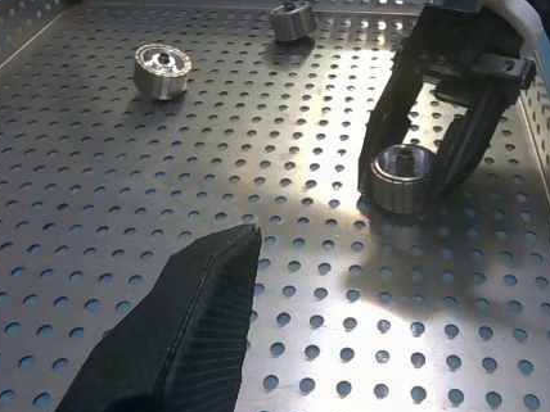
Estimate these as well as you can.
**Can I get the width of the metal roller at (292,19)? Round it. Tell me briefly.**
The true width of the metal roller at (292,19) is 3 centimeters.

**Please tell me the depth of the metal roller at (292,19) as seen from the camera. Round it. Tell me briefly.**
The distance from the camera to the metal roller at (292,19) is 39 centimeters.

